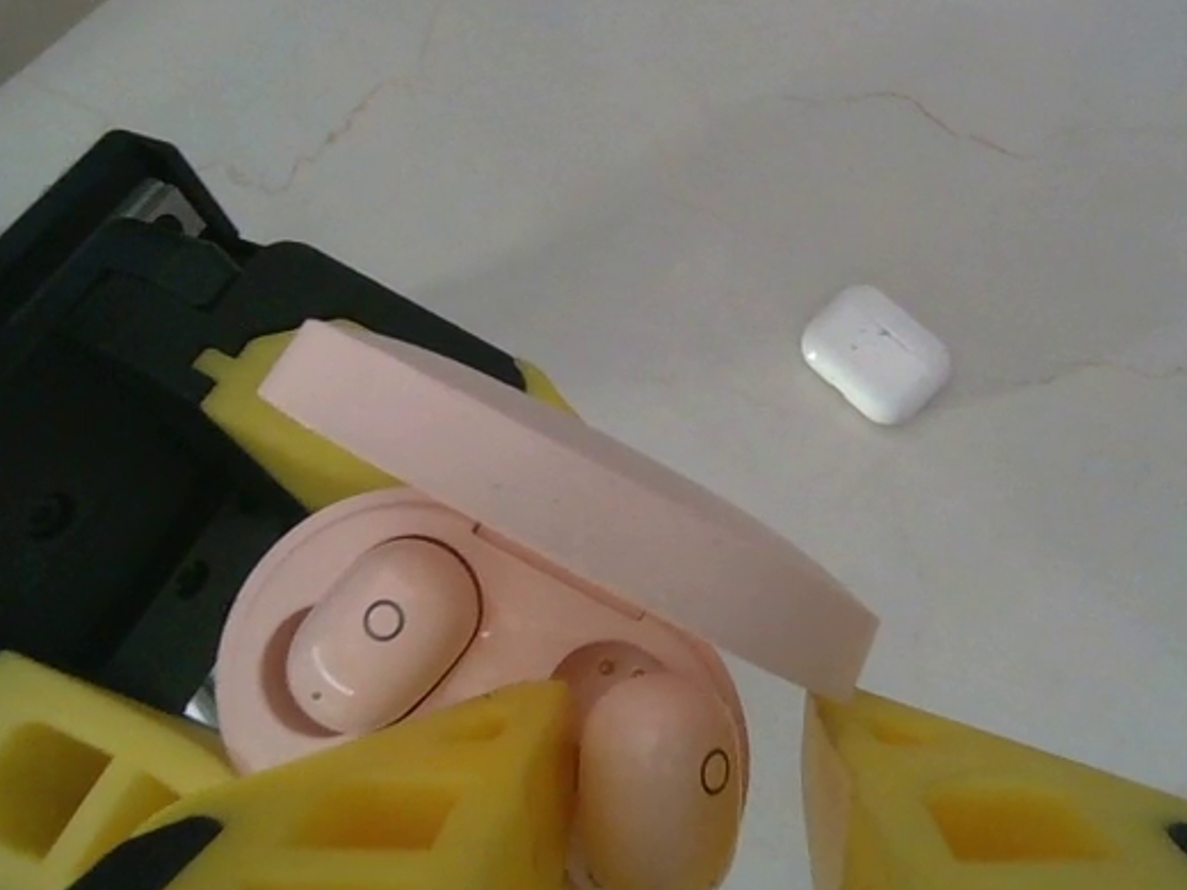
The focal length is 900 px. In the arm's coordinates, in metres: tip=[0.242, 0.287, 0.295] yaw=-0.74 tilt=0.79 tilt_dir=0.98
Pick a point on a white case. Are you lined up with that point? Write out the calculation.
White case: pixel (875, 352)
Where the gripper would land if lowered vertically: (686, 725)
Error right in the picture ~ 0.042 m
Error up in the picture ~ 0.140 m
Picture right, in the arm's axes = (cos(yaw), sin(yaw)) = (cos(-0.74), sin(-0.74)) = (0.738, -0.674)
Picture up, in the arm's axes = (-sin(yaw), cos(yaw)) = (0.674, 0.738)
Move = error right * picture right + error up * picture up = 0.042 * (0.738, -0.674) + 0.140 * (0.674, 0.738) = (0.125, 0.075) m
New position = tip + move = (0.242, 0.287) + (0.125, 0.075) = (0.367, 0.362) m
Distance to move = sqrt(0.125**2 + 0.075**2) = 0.146 m
Lined up (within 0.02 m)? 0.146 >= 0.02, so no
